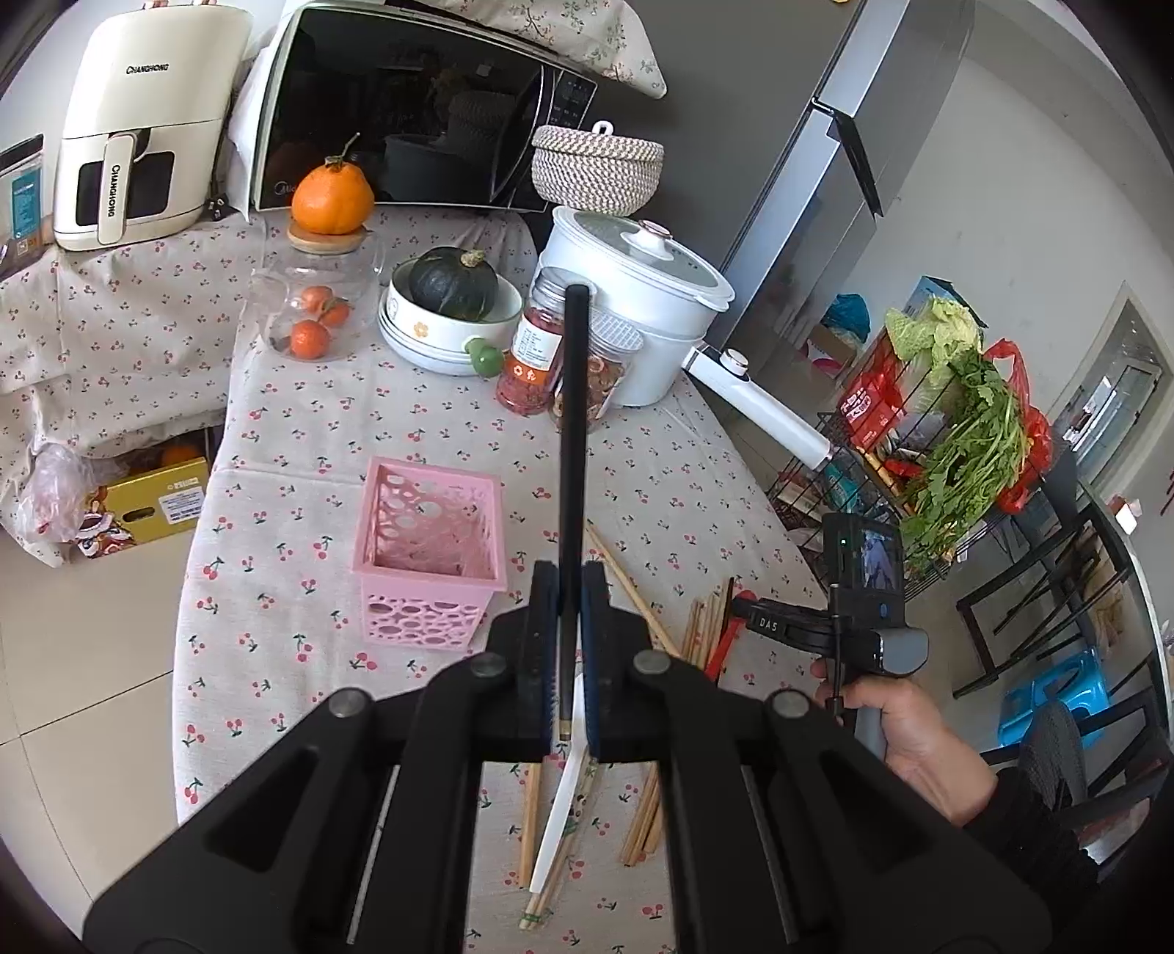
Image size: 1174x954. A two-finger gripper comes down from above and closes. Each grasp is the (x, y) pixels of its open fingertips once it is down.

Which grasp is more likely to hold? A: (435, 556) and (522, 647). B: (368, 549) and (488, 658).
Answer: A

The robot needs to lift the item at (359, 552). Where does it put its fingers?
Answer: [[346, 555], [504, 594]]

